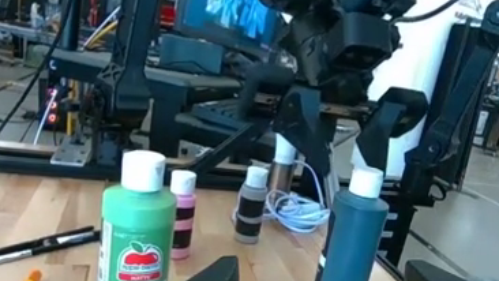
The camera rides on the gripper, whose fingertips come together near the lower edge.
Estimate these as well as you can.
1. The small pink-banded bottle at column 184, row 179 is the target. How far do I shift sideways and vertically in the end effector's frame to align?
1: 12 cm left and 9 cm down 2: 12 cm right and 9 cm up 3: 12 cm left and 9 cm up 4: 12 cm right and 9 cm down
1
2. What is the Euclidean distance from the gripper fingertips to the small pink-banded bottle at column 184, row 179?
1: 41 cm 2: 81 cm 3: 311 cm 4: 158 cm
1
